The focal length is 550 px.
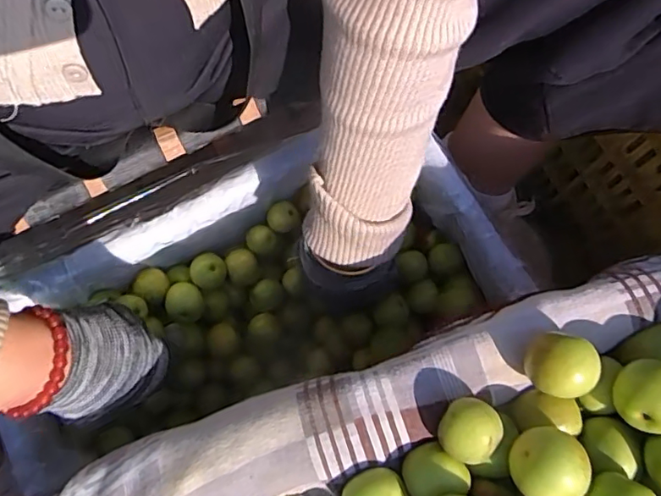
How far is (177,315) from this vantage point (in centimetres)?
50.2

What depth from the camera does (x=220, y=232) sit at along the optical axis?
52.7cm

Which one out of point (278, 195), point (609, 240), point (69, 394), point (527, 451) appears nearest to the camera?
point (527, 451)

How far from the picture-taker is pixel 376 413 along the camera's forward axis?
28.0 centimetres

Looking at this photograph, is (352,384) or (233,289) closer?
(352,384)

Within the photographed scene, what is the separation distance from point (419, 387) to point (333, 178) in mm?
138

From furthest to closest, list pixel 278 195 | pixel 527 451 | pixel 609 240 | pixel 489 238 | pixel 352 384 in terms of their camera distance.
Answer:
1. pixel 609 240
2. pixel 278 195
3. pixel 489 238
4. pixel 352 384
5. pixel 527 451

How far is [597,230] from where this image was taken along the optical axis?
640 millimetres

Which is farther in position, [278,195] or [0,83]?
[278,195]

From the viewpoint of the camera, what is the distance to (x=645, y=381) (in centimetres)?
25.8

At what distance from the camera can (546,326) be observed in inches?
11.57

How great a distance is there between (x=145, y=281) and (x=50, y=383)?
0.203 m

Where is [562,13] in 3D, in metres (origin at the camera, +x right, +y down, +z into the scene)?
(0.126, -0.127, 0.301)

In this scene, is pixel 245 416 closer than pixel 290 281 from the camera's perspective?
Yes

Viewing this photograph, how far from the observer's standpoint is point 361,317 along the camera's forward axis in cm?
52.2

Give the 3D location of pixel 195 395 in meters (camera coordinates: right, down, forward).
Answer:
(-0.132, 0.144, 0.539)

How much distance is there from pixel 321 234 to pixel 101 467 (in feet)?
0.633

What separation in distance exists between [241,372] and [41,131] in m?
0.292

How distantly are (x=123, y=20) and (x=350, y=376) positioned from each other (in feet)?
0.684

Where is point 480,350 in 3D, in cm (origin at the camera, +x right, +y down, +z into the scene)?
(7.9, 5.4, 29.0)

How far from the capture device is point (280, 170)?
481 millimetres

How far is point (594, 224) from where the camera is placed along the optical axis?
645mm

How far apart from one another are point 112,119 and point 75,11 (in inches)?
3.33
